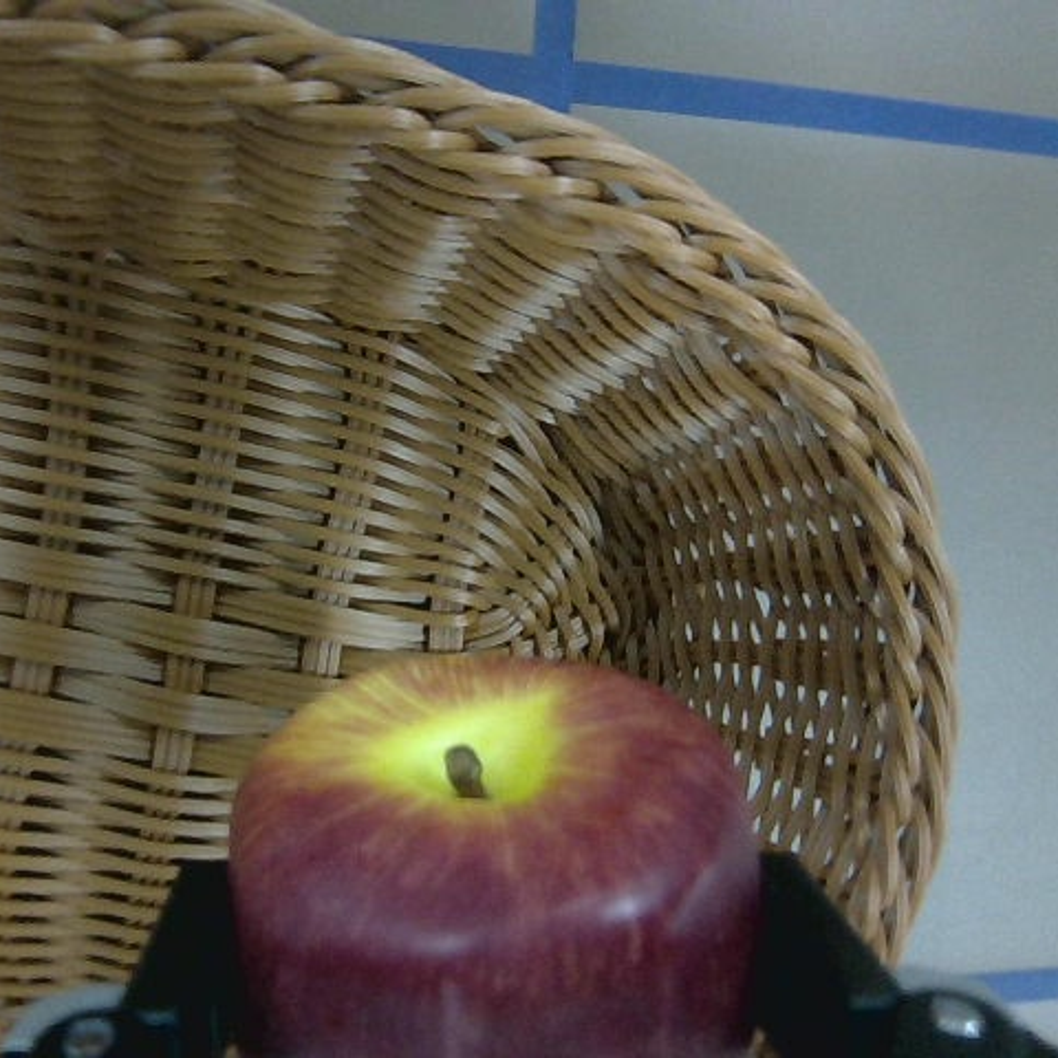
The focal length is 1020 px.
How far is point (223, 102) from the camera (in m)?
0.172
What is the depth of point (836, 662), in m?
0.219
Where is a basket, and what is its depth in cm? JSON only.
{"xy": [186, 362], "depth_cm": 22.6}
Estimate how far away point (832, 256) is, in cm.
26.2
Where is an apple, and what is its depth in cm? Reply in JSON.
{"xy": [494, 854], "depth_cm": 12.4}
